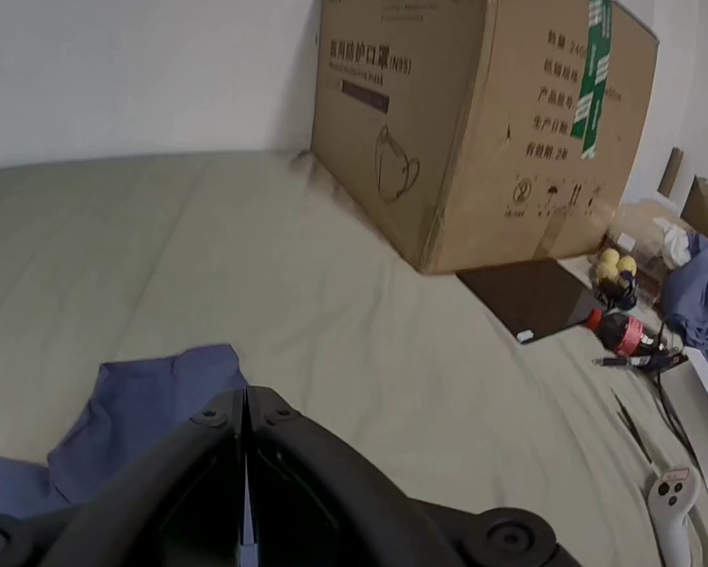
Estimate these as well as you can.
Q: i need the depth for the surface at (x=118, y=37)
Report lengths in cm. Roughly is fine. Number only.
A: 60
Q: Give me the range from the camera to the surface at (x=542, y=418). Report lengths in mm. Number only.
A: 375
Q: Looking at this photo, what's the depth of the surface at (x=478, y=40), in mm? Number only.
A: 371
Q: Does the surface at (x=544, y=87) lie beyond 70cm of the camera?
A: Nope.
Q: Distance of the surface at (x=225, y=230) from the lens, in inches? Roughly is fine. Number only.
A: 22
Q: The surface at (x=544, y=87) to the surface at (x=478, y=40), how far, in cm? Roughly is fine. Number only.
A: 14
